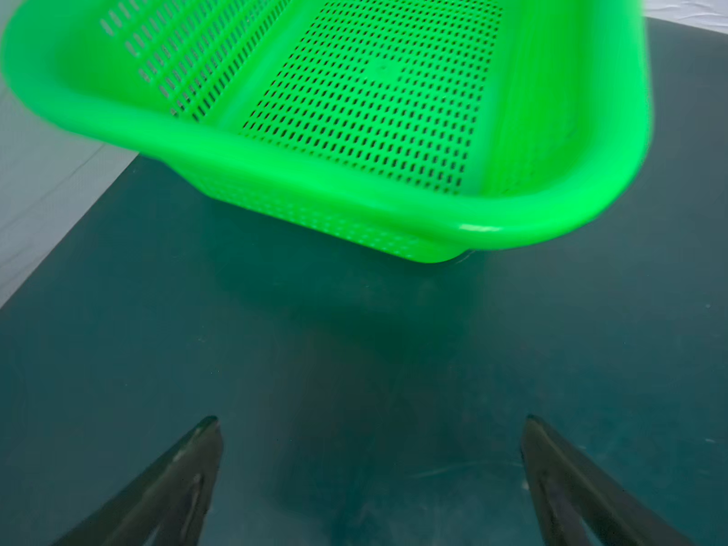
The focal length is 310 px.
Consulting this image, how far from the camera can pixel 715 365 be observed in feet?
0.518

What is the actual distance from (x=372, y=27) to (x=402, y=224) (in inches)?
10.38

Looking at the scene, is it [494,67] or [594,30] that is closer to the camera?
[594,30]

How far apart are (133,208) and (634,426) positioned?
0.320 meters

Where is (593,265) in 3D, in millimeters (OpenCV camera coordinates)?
(141, -4, 184)

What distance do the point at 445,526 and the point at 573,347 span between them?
10.7cm

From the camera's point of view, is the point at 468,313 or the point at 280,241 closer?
the point at 468,313

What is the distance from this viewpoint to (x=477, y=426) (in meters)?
0.152

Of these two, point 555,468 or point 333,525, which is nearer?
point 555,468

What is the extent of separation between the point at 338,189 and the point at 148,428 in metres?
0.154

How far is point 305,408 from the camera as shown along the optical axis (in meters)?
0.159

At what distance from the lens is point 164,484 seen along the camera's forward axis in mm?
72

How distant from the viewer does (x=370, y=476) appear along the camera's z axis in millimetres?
145

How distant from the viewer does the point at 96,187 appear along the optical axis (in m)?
0.225

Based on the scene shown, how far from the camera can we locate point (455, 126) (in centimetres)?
22.9

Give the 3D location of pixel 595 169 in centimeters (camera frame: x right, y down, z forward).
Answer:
(7.1, -3.0, 9.2)

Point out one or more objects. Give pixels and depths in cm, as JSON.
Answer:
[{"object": "empty green plastic basket", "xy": [482, 228], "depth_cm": 8.8}]

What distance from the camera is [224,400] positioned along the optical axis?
0.532 ft
